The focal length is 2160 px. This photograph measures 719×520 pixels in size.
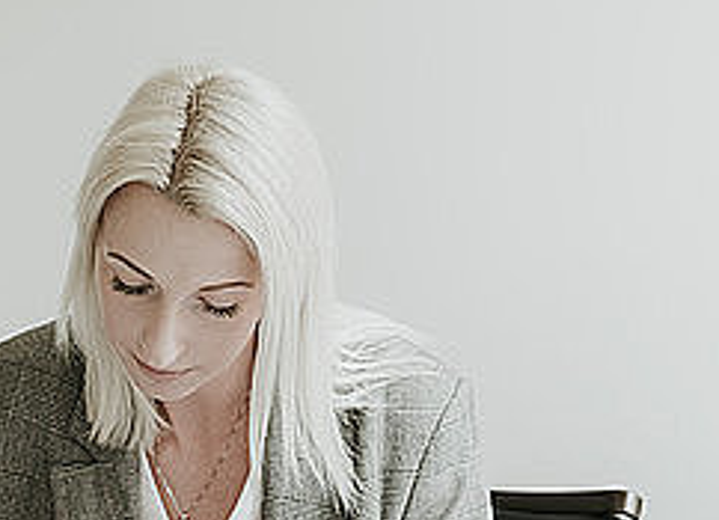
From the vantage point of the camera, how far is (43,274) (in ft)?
10.5

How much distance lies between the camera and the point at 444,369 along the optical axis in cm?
203

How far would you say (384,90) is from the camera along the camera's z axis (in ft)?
9.94

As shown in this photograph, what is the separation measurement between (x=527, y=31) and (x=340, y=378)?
1101 mm

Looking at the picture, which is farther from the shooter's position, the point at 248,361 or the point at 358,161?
the point at 358,161

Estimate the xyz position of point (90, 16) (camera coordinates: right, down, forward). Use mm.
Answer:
(-392, -355, 3142)

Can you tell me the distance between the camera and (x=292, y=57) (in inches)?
120

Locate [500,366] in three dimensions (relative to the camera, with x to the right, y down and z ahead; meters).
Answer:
(0.19, 0.15, 2.98)

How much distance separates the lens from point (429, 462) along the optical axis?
195 centimetres

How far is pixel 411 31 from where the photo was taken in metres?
3.01

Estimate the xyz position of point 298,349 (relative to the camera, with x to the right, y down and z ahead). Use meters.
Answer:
(-0.05, 0.08, 1.90)

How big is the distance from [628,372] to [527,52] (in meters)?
0.45

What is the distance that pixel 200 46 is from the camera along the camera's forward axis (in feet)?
10.2

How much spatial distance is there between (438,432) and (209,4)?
4.19 ft

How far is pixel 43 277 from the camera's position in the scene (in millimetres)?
3200

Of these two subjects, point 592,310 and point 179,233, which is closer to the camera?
point 179,233

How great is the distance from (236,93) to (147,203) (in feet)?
0.41

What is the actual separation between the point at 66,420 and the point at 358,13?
125 centimetres

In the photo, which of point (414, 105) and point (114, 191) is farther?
point (414, 105)

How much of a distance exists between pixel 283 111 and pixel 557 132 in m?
1.10

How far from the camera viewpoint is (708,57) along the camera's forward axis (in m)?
2.89
